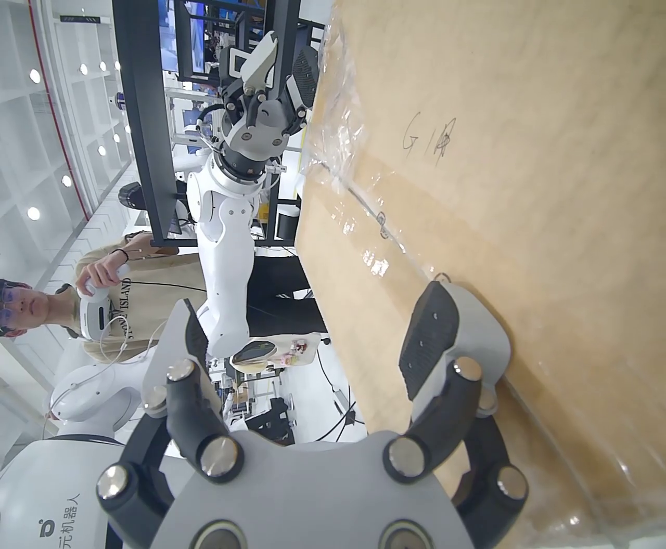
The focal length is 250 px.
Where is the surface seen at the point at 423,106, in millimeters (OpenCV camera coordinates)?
(43, -74, 106)

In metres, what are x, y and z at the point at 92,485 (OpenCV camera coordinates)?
(-0.316, 0.286, 0.307)

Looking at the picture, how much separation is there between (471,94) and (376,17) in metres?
0.09

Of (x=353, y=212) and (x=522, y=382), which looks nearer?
(x=522, y=382)

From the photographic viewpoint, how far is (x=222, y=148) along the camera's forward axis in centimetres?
30.8

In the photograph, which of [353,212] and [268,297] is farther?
[268,297]

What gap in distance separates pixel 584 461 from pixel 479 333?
47 mm

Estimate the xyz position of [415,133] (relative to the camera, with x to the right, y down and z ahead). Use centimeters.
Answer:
(4.1, -6.4, 11.2)

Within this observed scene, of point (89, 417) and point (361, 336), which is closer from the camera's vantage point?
point (361, 336)

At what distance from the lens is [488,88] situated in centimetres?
8.1

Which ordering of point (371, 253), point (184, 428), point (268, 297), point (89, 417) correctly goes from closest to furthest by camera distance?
point (184, 428) < point (371, 253) < point (89, 417) < point (268, 297)

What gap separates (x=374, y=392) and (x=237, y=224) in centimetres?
33.4

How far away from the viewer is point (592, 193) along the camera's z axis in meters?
0.06

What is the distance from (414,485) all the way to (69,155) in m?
5.44

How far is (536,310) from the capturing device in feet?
0.24

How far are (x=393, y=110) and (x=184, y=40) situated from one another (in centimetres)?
167.3

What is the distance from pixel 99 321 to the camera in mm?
748

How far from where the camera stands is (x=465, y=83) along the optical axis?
0.289 ft

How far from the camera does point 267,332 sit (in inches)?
42.54

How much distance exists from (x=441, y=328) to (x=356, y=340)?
0.11 m

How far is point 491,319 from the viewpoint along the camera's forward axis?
84mm

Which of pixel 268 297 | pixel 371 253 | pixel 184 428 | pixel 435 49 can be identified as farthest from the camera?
pixel 268 297

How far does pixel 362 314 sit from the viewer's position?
0.18 meters
